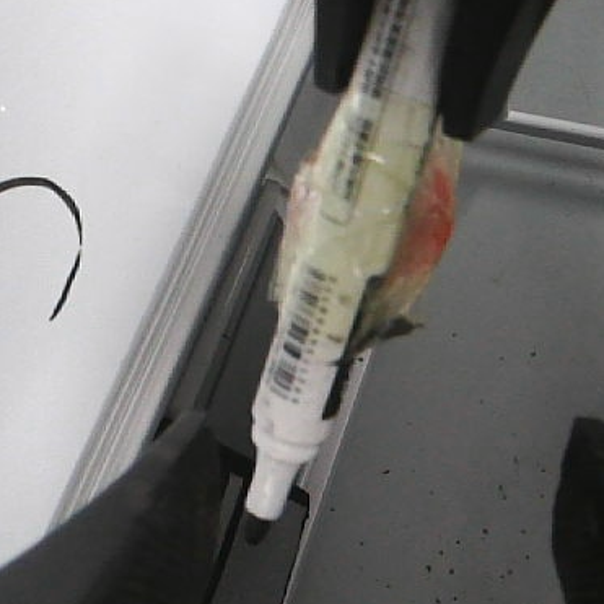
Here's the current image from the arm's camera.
**Question:** How far left or right, up or down, and forward or back must the fingertips move to reach the marker @ [350, 196] in cm? Don't use digits.
**Answer:** left by one centimetre, up by four centimetres, forward by two centimetres

